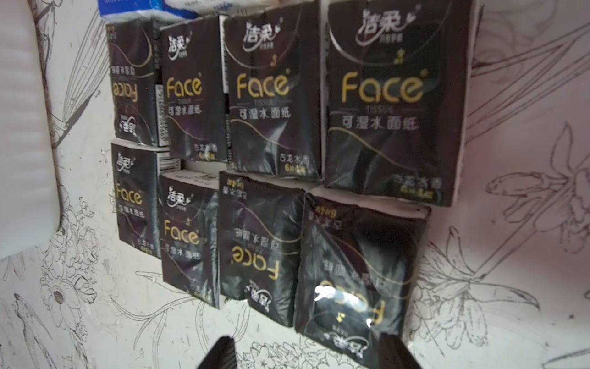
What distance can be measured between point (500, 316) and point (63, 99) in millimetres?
335

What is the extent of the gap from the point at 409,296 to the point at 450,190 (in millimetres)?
39

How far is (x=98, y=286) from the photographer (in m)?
0.29

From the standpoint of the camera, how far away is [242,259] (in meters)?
0.15

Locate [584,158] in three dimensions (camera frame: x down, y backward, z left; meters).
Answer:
(-0.008, -0.093, -0.091)

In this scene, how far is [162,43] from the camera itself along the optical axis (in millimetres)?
158

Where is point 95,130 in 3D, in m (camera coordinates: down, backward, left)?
(-0.040, -0.251, 0.158)

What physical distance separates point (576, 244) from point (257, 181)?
11.8cm

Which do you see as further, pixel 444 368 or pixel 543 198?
pixel 444 368

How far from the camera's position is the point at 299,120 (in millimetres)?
121

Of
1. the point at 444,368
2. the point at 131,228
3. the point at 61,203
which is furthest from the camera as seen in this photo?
the point at 61,203

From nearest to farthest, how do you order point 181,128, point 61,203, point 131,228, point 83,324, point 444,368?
point 444,368 < point 181,128 < point 131,228 < point 61,203 < point 83,324

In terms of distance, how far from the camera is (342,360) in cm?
15.8

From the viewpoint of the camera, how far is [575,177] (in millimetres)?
95

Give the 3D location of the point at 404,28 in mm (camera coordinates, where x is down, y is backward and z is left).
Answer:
(-45, -93, -34)

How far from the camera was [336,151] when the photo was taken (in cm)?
11.2

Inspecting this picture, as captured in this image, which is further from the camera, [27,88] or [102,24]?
[27,88]

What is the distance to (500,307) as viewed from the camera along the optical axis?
11.3 cm

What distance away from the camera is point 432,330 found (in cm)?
12.9

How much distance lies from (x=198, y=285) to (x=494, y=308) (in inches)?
5.60

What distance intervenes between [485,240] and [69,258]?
0.36 m

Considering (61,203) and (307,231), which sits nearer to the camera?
(307,231)

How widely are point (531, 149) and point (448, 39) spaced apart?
4.6 centimetres
